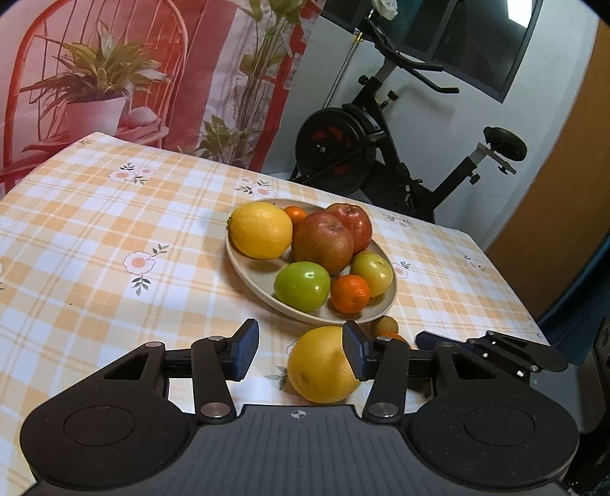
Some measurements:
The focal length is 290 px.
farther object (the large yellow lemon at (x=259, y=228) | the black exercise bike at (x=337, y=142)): the black exercise bike
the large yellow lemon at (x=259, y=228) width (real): 6.2 centimeters
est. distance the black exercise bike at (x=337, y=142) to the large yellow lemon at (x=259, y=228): 121.8 centimeters
